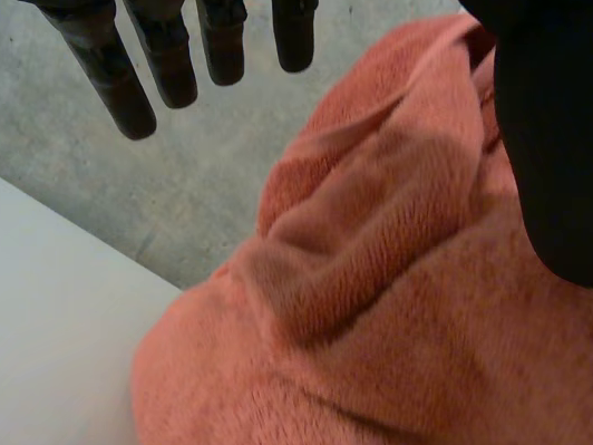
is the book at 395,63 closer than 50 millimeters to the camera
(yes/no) I can't tell, because I don't see any book.
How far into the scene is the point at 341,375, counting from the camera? Roughly 130 millimeters
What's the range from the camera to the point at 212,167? Roughly 472 millimeters
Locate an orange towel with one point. 395,350
